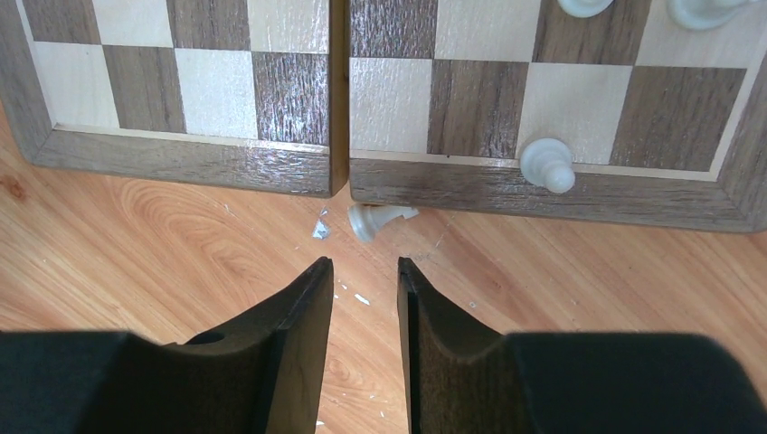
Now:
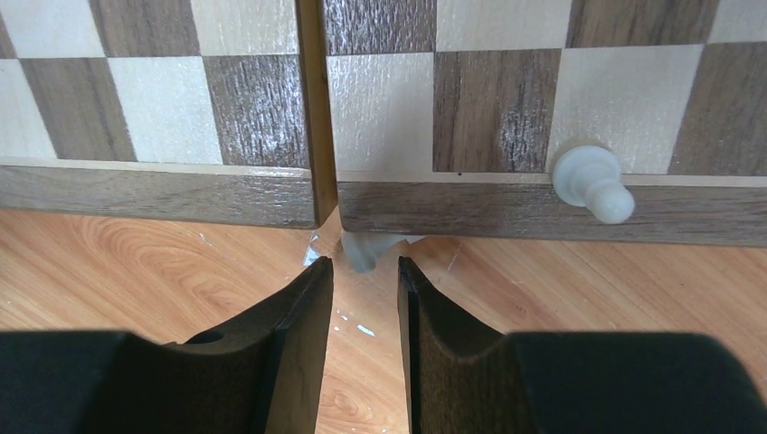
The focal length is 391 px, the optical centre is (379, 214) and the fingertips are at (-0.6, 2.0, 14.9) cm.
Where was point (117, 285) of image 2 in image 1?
[145, 248]
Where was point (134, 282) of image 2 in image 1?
[160, 246]
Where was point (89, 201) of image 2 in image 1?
[141, 165]
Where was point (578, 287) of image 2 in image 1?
[545, 266]
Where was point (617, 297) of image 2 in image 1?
[577, 276]
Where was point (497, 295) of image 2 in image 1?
[476, 271]
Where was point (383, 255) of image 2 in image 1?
[382, 228]
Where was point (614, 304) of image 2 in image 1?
[575, 283]
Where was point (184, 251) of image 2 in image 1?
[209, 220]
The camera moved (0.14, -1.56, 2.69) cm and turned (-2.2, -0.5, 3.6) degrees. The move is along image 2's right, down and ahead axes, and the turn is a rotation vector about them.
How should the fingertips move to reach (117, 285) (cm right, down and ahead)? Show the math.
In image 1: (145, 248)
Lens distortion: small
With the camera's turn undone = (145, 248) rotated by (2.2, 0.5, -3.6) degrees = (152, 247)
Parallax in y = 247 - 285 = -38 px
Pixels from centre = 247 - 214 = 33 px
Depth = (focal length * move down - pixels from centre * move ahead) / parallax = (391 * (-1.56) - 33 * 2.69) / (-38) = (-609.96 - 88.77) / (-38) = -698.73 / (-38) = 18.4 cm
Right of the camera: about -12.5 cm
Down from the camera: about 3.4 cm
Offset = (right, down, depth) - fingertips = (-12.5, 3.4, 18.4) - (-0.6, 2.0, 14.9) = (-11.9, 1.4, 3.5) cm
Between the fingers? no
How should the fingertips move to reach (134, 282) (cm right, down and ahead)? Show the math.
In image 1: (160, 246)
Lens distortion: small
With the camera's turn undone = (160, 246) rotated by (2.2, 0.5, -3.6) degrees = (167, 244)
Parallax in y = 244 - 282 = -38 px
Pixels from centre = 244 - 214 = 30 px
Depth = (focal length * move down - pixels from centre * move ahead) / parallax = (391 * (-1.56) - 30 * 2.69) / (-38) = (-609.96 - 80.7) / (-38) = -690.66 / (-38) = 18.2 cm
Right of the camera: about -11.6 cm
Down from the camera: about 3.2 cm
Offset = (right, down, depth) - fingertips = (-11.6, 3.2, 18.2) - (-0.6, 2.0, 14.9) = (-11.0, 1.2, 3.3) cm
Between the fingers? no
